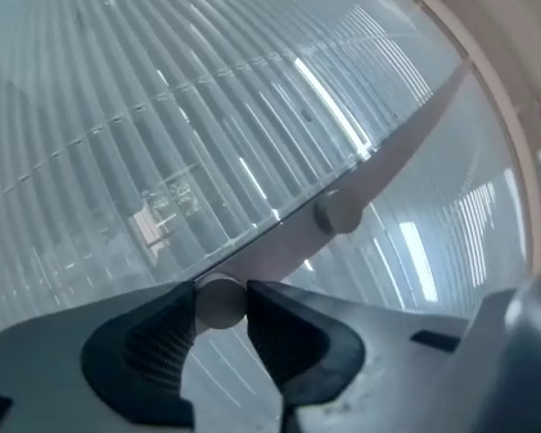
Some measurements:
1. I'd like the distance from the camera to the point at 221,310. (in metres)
I'd estimate 0.104 m.
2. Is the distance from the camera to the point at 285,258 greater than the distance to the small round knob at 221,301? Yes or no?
Yes
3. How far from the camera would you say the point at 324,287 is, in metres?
About 0.189 m.
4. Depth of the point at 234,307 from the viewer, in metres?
The depth is 0.106 m.
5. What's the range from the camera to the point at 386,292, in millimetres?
Maybe 218 mm.
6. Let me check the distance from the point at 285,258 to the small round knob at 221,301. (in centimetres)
Estimated: 4.9 cm.
